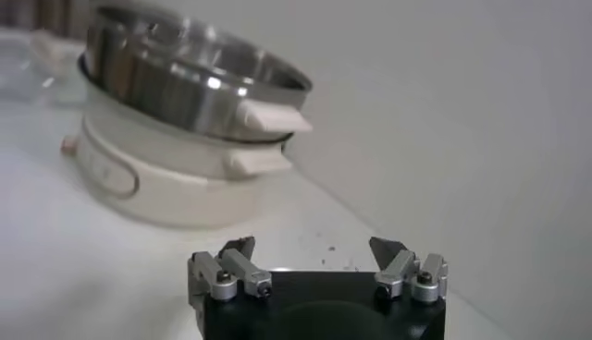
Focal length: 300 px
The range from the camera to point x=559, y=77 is 39.7cm.
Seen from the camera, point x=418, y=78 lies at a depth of 52.2cm.
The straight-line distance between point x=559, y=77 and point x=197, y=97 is 45.9cm.
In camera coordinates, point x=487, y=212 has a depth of 47.2cm.
